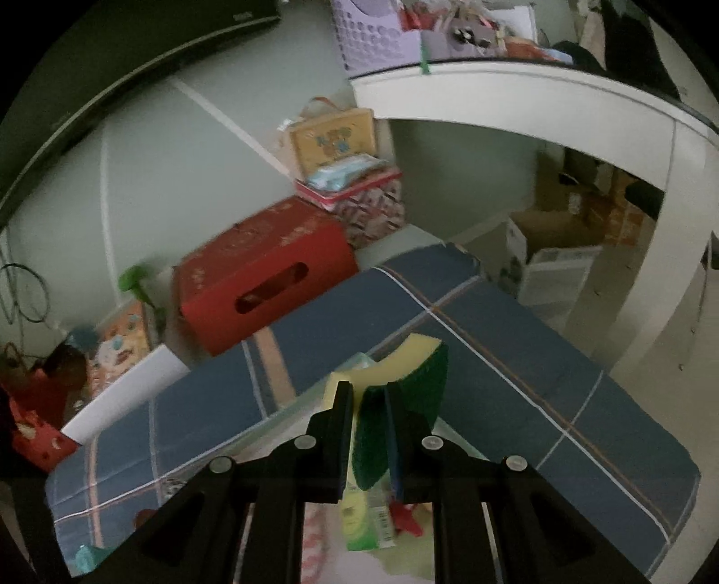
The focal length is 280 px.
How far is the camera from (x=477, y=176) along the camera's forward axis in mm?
976

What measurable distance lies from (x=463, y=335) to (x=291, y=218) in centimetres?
43.6

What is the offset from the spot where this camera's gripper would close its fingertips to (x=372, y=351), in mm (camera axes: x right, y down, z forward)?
(9, 4, 198)

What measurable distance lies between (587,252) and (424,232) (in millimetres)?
389

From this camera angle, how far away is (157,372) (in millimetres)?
380

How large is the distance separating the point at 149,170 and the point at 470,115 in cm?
67.2

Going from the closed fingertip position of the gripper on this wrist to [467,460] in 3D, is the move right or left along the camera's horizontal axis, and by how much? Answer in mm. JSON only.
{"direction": "right", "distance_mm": 28}

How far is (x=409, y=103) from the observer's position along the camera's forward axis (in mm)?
424

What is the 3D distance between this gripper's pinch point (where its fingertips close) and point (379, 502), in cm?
11.4

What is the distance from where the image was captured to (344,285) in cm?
43.3

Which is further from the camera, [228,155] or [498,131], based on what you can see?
[498,131]

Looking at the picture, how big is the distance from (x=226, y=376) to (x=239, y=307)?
0.512 ft

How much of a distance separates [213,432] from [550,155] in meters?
1.830

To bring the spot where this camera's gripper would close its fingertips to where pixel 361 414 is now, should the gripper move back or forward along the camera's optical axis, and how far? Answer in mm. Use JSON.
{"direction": "back", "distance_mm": 19}

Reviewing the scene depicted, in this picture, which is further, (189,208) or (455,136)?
(455,136)

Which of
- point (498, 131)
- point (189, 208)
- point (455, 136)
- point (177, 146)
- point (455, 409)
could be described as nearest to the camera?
point (455, 409)

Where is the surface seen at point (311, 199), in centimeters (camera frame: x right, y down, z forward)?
(-12.1, -27.1, 58.7)

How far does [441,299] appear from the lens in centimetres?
35.8

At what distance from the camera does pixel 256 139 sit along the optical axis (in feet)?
1.735

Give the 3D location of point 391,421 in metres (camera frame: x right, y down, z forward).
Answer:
(0.009, 0.034, 0.084)

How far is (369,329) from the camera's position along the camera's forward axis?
1.160 feet

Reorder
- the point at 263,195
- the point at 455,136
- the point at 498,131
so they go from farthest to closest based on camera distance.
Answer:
the point at 498,131 → the point at 455,136 → the point at 263,195

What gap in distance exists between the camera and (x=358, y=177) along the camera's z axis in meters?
0.538

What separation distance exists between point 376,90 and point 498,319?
54.5cm

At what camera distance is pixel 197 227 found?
57.4cm

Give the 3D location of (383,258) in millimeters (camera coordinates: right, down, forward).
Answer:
(43, -125, 587)

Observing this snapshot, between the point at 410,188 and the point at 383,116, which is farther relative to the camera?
the point at 410,188
